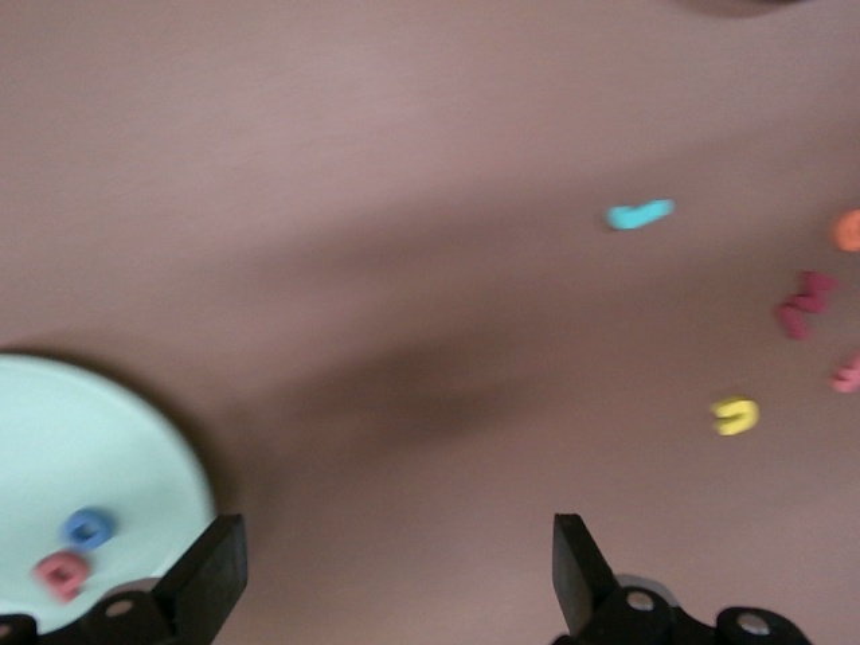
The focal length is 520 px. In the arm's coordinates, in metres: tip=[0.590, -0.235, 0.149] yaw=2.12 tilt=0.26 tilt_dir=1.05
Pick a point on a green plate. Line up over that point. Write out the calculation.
Green plate: pixel (81, 430)
Where the gripper would land: (382, 352)
Gap right in the image ≈ -0.171 m
Gap up in the image ≈ -0.032 m
Image right, in the arm's axes = (cos(yaw), sin(yaw)) = (cos(2.12), sin(2.12)) = (-0.522, 0.853)
Image up, in the arm's axes = (-sin(yaw), cos(yaw)) = (-0.853, -0.522)
Move = gap right × image right + gap up × image up = -0.171 × (-0.522, 0.853) + (-0.032) × (-0.853, -0.522) = (0.117, -0.129) m
Target = tip + move = (0.590, -0.235) + (0.117, -0.129) = (0.707, -0.364) m
Length of the move = √(0.117² + (-0.129)²) = 0.174 m
Lined up before the move (within 0.02 m)? 0.174 ≥ 0.02, so no
